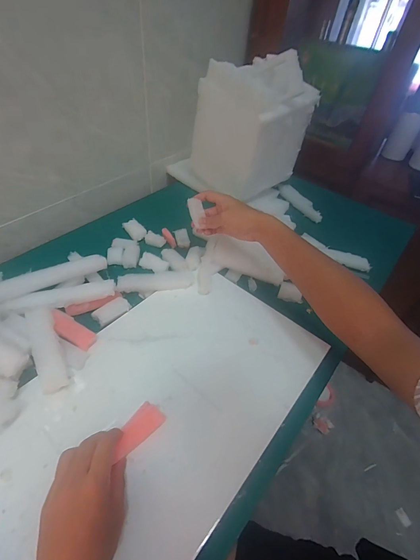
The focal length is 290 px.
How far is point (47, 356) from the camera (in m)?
0.412
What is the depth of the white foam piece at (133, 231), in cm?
66.5
